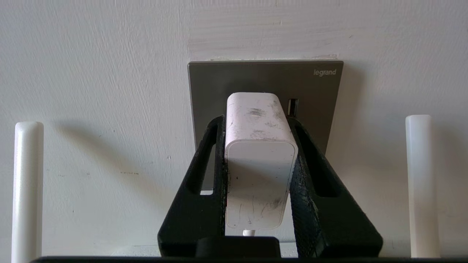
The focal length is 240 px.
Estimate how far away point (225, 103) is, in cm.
14.7
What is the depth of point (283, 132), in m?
0.100
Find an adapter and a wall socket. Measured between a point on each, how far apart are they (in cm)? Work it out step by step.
Adapter: at (257, 164), depth ≈ 9.9 cm
Wall socket: at (263, 78), depth ≈ 14.3 cm
Difference across the image ≈ 4.7 cm
Depth difference = 14.3 - 9.9 = 4.4 cm
Total distance = √(difference across the image² + depth difference²) = √(4.7² + 4.4²) = 6.4 cm
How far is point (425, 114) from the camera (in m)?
0.165
